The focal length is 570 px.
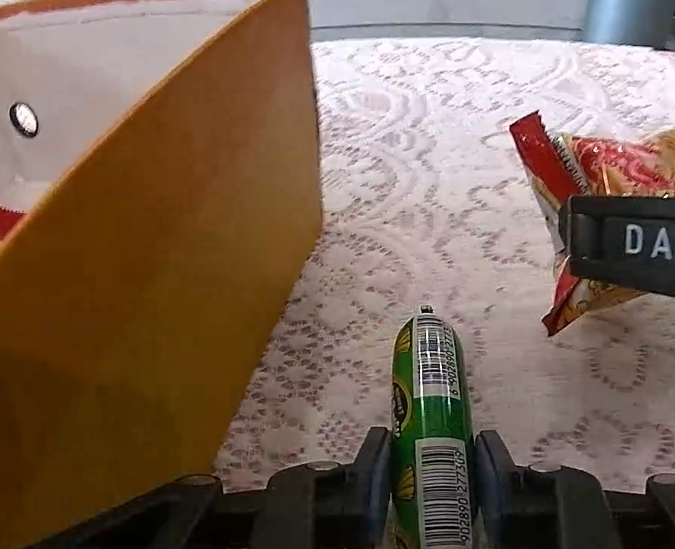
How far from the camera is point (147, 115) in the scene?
0.403 feet

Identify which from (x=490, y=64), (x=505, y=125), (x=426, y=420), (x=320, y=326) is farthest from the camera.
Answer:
(x=490, y=64)

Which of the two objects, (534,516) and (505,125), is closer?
(534,516)

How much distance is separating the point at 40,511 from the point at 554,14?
1.74 m

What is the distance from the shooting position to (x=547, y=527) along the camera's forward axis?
0.296ft

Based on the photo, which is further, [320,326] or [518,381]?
[320,326]

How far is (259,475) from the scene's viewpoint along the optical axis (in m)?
0.18

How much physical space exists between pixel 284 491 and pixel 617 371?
155 mm

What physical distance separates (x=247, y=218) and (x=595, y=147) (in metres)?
0.12

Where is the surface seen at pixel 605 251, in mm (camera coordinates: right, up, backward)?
(54, 5, -107)

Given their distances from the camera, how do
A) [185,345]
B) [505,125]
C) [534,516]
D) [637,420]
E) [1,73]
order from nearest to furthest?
1. [534,516]
2. [185,345]
3. [637,420]
4. [1,73]
5. [505,125]

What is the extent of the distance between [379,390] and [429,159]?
14.9 centimetres

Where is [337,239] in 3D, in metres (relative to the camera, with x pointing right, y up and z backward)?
(0.000, 0.016, -0.261)

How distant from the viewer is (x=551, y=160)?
0.613 feet

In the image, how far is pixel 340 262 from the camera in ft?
0.82

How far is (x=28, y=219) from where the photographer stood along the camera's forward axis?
0.09 meters

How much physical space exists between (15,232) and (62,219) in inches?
0.49

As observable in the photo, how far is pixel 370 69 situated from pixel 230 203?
0.26m

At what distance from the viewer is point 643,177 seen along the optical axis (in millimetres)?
167

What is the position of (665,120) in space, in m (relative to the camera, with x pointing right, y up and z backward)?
(0.219, 0.110, -0.334)

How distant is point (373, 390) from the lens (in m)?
0.20

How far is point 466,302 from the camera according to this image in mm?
228
